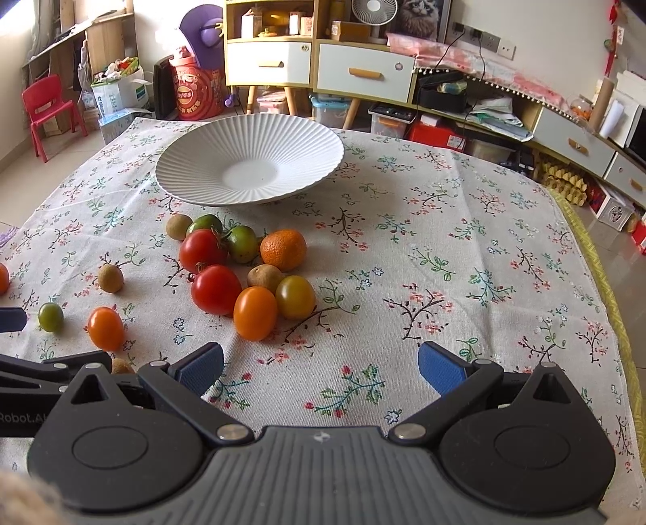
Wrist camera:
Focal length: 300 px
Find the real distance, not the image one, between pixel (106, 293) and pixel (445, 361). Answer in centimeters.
About 27.1 cm.
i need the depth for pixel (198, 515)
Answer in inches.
About 1.3 in.
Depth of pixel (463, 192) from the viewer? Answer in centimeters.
About 34.2 cm.
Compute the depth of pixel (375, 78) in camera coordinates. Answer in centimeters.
About 95.5 cm.
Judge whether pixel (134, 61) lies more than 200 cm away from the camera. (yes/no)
No.
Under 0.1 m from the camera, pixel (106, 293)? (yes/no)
No.
